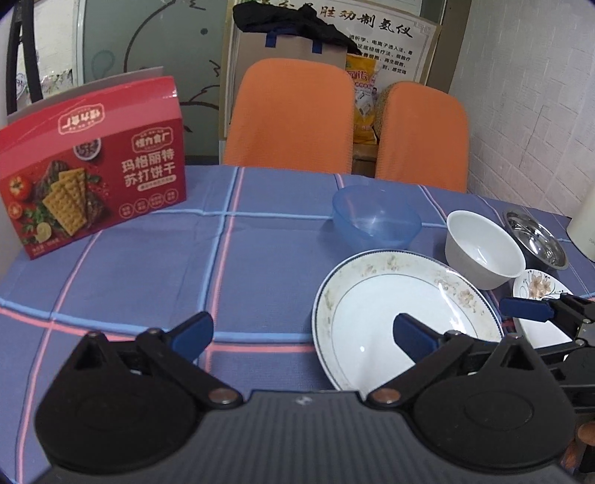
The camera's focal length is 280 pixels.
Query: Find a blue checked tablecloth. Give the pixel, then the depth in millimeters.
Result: (148,268), 232 mm
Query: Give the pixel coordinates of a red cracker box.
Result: (93,185)
